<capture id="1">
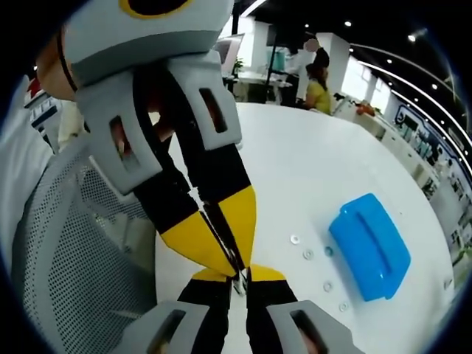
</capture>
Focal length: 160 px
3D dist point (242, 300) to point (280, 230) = 11 cm
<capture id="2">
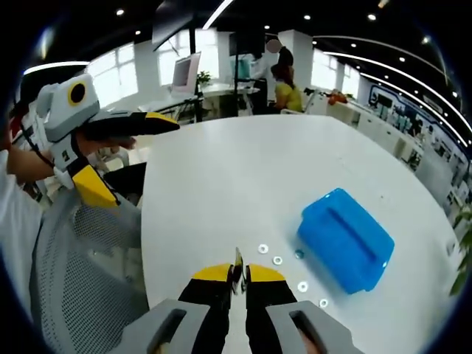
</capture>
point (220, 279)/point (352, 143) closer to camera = point (220, 279)
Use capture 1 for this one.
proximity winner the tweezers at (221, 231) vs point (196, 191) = the tweezers at (221, 231)
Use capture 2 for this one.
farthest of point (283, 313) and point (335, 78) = point (335, 78)
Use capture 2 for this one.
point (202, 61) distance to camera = 298 cm
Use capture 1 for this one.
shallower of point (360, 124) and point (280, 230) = point (280, 230)
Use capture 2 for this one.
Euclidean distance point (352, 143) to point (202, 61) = 418 cm
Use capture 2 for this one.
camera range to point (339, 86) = 382 cm
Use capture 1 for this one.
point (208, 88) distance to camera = 6 cm
